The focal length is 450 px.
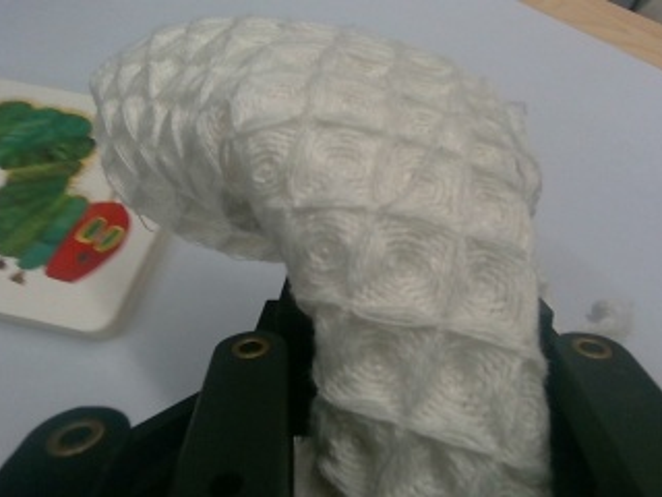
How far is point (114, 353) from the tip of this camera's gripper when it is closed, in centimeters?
13.5

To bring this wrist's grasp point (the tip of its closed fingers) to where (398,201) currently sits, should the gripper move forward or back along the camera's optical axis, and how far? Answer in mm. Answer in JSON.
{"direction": "back", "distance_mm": 44}

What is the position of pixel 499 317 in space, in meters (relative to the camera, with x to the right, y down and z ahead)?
(0.025, 0.010, 0.065)

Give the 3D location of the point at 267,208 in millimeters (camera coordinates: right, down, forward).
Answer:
(-10, -6, 72)

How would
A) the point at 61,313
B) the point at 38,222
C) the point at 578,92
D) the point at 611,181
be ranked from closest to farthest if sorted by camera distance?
the point at 61,313 < the point at 38,222 < the point at 611,181 < the point at 578,92

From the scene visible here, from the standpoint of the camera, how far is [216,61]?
0.271 feet

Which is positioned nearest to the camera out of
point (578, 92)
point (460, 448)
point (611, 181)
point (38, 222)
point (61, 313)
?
point (460, 448)

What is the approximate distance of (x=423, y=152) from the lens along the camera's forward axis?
0.07 m

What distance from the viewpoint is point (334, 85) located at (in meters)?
0.07

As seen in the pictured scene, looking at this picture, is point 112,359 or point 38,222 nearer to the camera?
point 112,359

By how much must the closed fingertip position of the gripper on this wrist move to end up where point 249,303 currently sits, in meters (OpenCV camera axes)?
(-0.050, 0.016, 0.090)

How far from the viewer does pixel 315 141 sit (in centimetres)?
7.1

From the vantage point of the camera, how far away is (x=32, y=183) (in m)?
0.22

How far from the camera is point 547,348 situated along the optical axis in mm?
73

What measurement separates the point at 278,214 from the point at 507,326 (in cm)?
3.9

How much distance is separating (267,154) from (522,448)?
0.06 meters

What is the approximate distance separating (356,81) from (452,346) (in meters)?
0.05

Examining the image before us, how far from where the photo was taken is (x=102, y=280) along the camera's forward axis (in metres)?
0.20

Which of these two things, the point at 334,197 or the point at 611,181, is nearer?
the point at 334,197

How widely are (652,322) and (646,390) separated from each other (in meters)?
0.17

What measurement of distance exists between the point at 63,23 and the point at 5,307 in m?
0.23

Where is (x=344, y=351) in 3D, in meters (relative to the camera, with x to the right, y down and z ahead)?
(0.002, 0.015, 0.066)

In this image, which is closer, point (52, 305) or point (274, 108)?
point (274, 108)

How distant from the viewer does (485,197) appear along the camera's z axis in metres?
0.07

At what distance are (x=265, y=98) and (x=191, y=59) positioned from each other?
0.076ft

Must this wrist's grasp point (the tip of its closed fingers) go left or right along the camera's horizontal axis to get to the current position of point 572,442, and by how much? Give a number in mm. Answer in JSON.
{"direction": "right", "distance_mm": 21}

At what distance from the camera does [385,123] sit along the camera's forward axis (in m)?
0.07
